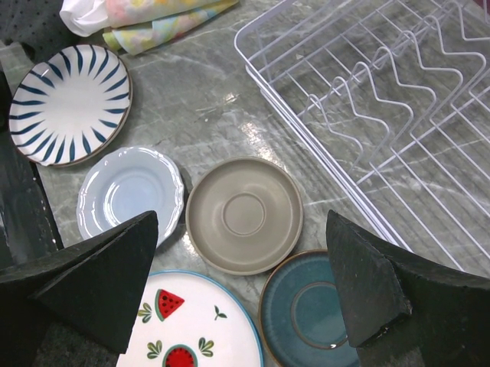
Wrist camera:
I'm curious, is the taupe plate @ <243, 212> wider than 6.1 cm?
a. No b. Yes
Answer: b
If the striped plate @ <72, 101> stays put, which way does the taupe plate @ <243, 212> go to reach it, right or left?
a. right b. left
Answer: b
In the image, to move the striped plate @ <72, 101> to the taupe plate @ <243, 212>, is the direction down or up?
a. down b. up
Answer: a
